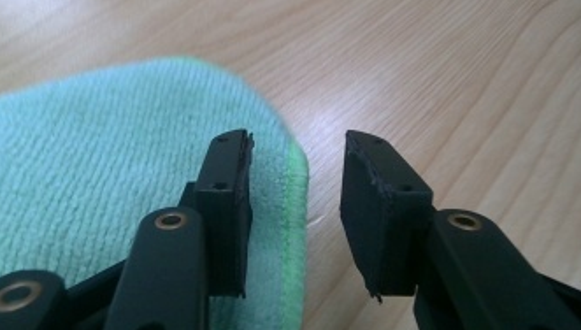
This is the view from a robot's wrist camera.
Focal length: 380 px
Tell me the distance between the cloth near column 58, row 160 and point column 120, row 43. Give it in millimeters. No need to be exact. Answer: 65 mm
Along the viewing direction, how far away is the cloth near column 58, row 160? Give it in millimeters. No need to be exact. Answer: 114 mm
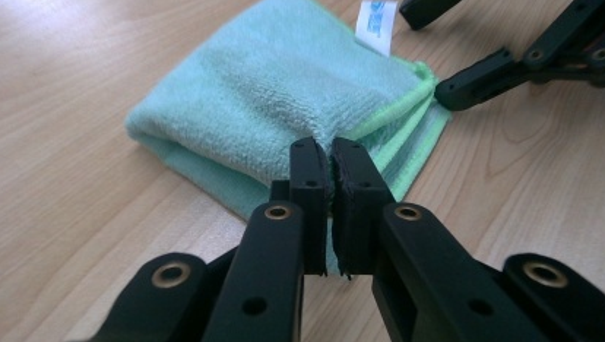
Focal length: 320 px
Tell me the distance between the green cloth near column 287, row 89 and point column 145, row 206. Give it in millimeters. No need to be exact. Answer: 87 mm
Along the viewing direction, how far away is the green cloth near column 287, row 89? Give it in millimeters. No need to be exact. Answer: 127 mm
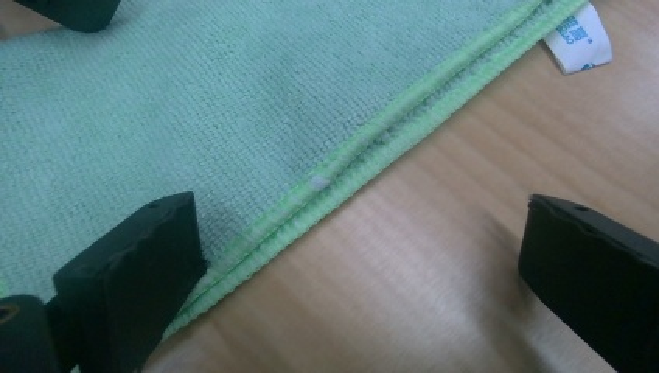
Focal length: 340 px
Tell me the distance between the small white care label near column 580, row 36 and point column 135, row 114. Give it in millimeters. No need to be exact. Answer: 163 mm
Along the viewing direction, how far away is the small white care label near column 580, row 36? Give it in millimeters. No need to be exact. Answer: 129 mm
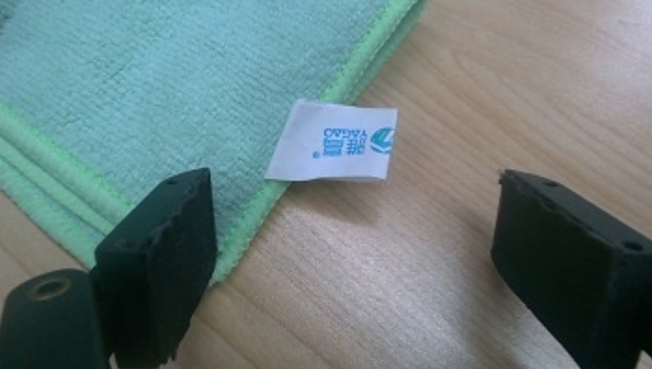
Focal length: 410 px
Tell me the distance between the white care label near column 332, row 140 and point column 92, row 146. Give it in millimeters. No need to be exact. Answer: 60 mm
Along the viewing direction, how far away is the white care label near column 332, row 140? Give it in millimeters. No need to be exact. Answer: 95 mm
